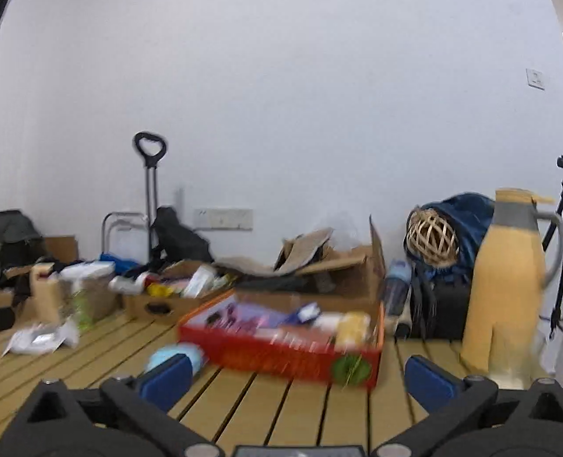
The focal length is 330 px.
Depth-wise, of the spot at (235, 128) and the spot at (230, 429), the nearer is the spot at (230, 429).
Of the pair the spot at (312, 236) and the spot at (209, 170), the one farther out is the spot at (209, 170).
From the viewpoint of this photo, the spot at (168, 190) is 133 cm away.
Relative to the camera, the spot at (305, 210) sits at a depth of 121 cm.
